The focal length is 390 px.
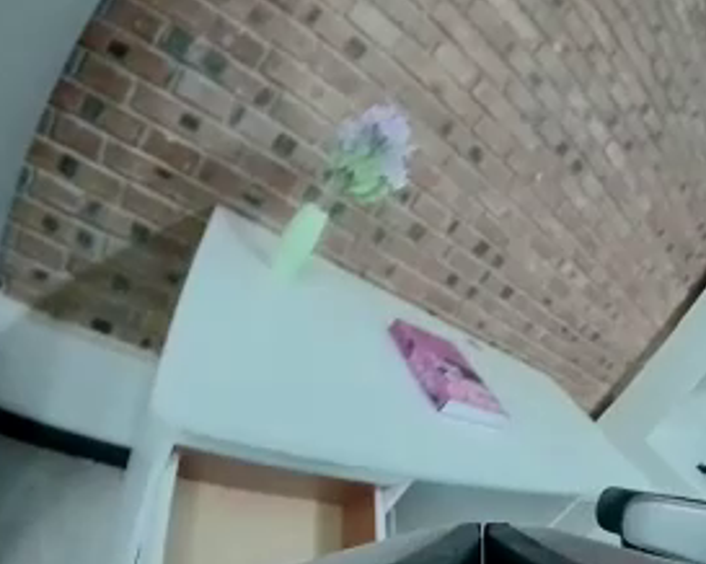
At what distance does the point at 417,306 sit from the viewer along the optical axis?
1120 mm

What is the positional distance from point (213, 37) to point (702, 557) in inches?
38.86

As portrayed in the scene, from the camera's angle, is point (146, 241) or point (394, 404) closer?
point (394, 404)

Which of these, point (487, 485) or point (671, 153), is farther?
point (671, 153)

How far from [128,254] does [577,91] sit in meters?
1.19

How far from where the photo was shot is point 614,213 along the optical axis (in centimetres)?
113.0

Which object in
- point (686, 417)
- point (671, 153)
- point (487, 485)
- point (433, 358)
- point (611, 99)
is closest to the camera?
point (487, 485)

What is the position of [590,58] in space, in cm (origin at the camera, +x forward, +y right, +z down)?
(87.9, 60.0, -64.6)

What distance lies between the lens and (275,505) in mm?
558

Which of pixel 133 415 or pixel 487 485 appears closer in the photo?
pixel 487 485

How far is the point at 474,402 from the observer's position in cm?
61.2

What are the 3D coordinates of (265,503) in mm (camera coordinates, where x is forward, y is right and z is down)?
(553, -148, 325)

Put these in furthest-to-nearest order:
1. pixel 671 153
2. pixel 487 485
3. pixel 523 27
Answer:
pixel 671 153
pixel 523 27
pixel 487 485

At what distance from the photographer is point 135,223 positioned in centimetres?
86.1

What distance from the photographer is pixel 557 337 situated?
1.33 meters

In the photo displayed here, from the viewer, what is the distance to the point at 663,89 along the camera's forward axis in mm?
946

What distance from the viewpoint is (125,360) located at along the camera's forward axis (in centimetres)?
94.5

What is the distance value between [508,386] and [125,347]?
0.98m

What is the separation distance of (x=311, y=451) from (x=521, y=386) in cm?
84.6

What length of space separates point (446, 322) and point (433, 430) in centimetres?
66.6

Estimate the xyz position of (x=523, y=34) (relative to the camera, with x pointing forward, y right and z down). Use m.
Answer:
(0.833, 0.374, -0.626)

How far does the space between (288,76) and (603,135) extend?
0.89 meters

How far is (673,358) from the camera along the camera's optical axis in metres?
1.37
